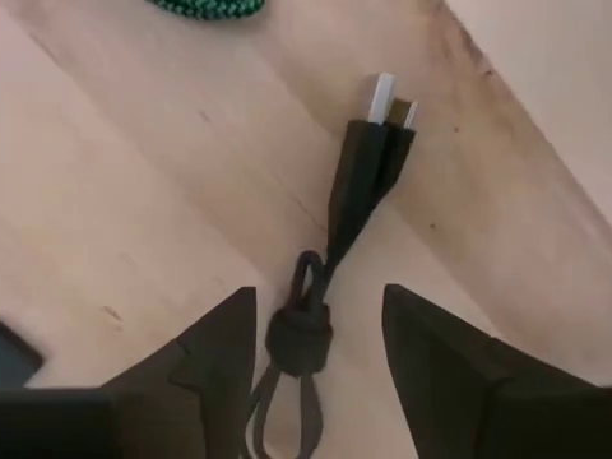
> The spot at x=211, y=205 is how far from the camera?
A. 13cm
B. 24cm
A. 13cm
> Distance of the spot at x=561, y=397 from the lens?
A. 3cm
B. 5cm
B. 5cm
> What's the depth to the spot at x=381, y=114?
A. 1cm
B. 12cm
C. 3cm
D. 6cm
B. 12cm
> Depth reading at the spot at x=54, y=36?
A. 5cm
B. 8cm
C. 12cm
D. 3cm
C. 12cm
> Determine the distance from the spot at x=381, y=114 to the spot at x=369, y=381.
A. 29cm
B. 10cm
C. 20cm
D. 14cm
B. 10cm
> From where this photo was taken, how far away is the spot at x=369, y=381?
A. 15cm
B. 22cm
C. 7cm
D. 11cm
A. 15cm
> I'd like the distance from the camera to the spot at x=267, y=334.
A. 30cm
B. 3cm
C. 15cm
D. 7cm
C. 15cm
